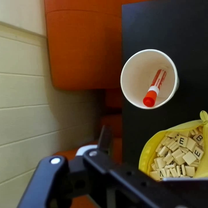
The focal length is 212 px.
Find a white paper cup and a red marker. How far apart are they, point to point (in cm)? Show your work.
White paper cup: at (133, 75), depth ~ 36.0 cm
Red marker: at (156, 87), depth ~ 33.5 cm
Difference in the image plane ~ 4.2 cm
Depth difference = 36.0 - 33.5 = 2.5 cm
Distance = sqrt(difference in the image plane**2 + depth difference**2) = sqrt(4.2**2 + 2.5**2) = 4.9 cm
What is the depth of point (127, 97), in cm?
33.0
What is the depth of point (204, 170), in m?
0.363
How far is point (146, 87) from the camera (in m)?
0.402
